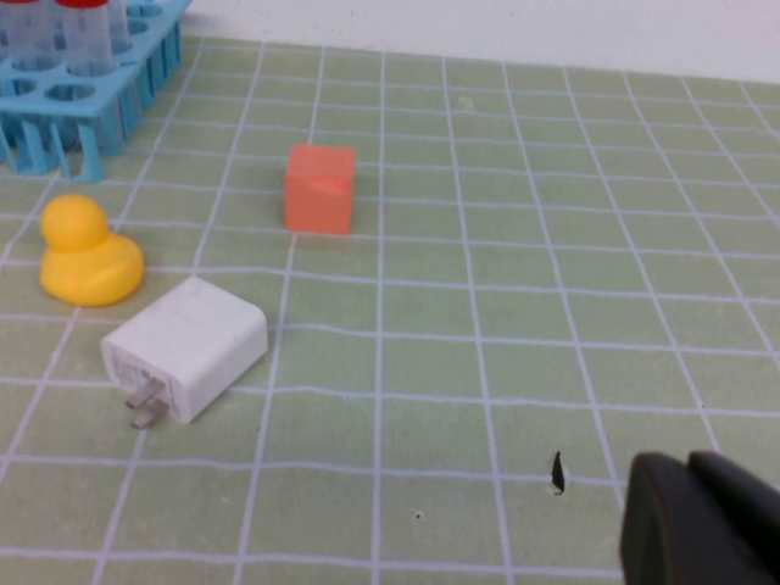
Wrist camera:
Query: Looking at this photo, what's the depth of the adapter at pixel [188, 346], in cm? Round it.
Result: 31 cm.
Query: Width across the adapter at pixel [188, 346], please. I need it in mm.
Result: 64 mm.
